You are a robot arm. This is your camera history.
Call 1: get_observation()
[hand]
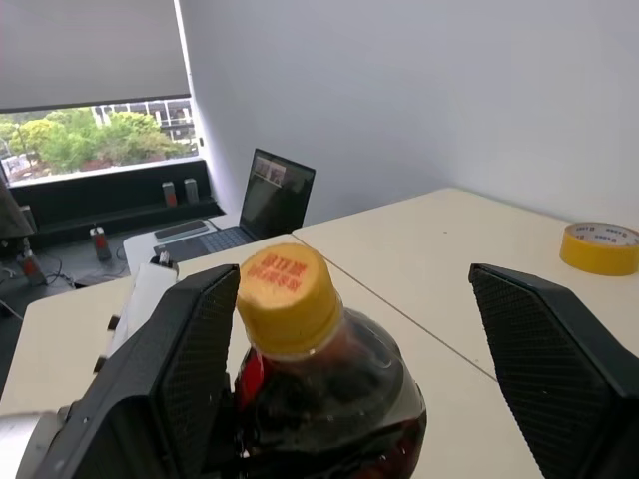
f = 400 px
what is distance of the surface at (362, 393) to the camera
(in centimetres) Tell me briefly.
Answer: 9.7cm from the camera.
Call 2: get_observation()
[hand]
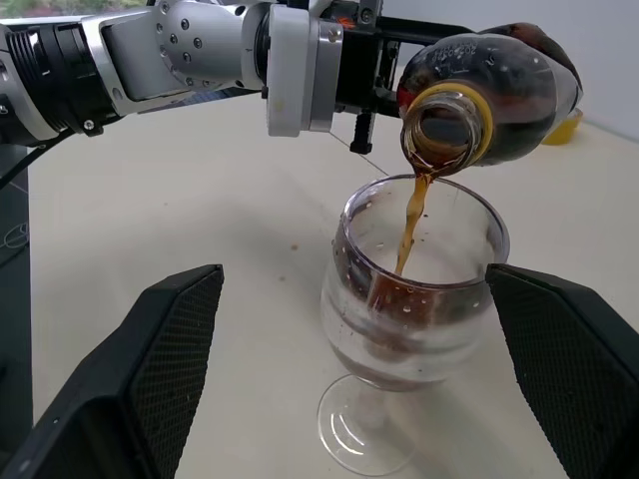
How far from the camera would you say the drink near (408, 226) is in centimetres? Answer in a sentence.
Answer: It's 16.1cm away.
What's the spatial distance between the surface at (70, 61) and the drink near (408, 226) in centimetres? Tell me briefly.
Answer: roughly 20.3cm
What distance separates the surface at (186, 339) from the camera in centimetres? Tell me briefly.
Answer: Maybe 7.6cm.
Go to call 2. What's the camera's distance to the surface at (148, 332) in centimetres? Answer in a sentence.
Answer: It's roughly 6.5cm from the lens.
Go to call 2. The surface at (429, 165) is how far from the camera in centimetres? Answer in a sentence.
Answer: The camera is 13.8cm from the surface at (429, 165).
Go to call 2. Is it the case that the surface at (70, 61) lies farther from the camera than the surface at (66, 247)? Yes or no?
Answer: No.
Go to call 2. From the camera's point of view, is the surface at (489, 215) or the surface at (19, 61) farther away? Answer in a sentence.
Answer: The surface at (19, 61) is more distant.
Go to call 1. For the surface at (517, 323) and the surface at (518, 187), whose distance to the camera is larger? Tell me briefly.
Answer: The surface at (518, 187).
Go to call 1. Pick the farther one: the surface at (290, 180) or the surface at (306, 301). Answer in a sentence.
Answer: The surface at (290, 180) is further.
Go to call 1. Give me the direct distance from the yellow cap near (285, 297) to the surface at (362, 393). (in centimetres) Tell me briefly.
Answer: Around 3.3cm, point to point.
